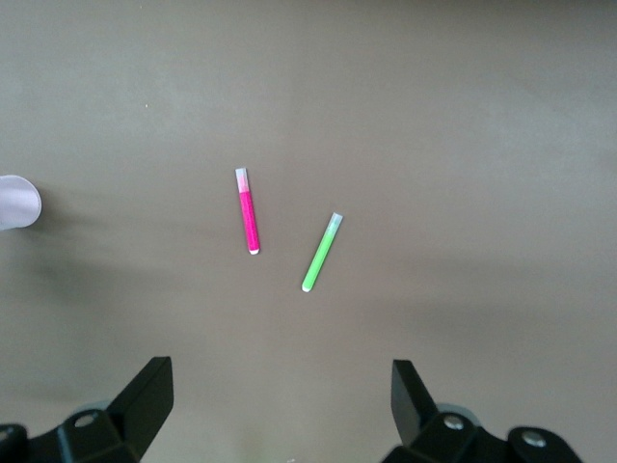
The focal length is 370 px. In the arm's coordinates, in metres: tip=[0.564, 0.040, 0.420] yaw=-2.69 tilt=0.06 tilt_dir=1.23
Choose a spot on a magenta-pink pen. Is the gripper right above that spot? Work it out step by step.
Magenta-pink pen: at (241, 173)
Going straight down, the gripper lands at: (312, 228)
Gap right in the picture ≈ -0.106 m
Gap up in the picture ≈ 0.086 m
Picture right, in the arm's axes = (cos(yaw), sin(yaw)) = (cos(-2.69), sin(-2.69)) = (-0.900, -0.436)
Picture up, in the arm's axes = (-sin(yaw), cos(yaw)) = (0.436, -0.900)
Move = gap right · picture right + gap up · picture up = -0.106 · (-0.900, -0.436) + 0.086 · (0.436, -0.900) = (0.133, -0.031) m
Target = tip + move = (0.564, 0.040) + (0.133, -0.031) = (0.697, 0.009) m
Length of the move = √(0.133² + (-0.031)²) = 0.137 m
Lined up (within 0.02 m)? 0.137 ≥ 0.02, so no
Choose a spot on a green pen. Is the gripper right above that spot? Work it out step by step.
Green pen: at (331, 231)
Going straight down, the gripper lands at: (312, 228)
Gap right in the picture ≈ 0.029 m
Gap up in the picture ≈ -0.004 m
Picture right, in the arm's axes = (cos(yaw), sin(yaw)) = (cos(-2.69), sin(-2.69)) = (-0.900, -0.436)
Picture up, in the arm's axes = (-sin(yaw), cos(yaw)) = (0.436, -0.900)
Move = gap right · picture right + gap up · picture up = 0.029 · (-0.900, -0.436) + (-0.004) · (0.436, -0.900) = (-0.028, -0.009) m
Target = tip + move = (0.564, 0.040) + (-0.028, -0.009) = (0.536, 0.031) m
Length of the move = √((-0.028)² + (-0.009)²) = 0.029 m
Lined up (within 0.02 m)? 0.029 ≥ 0.02, so no
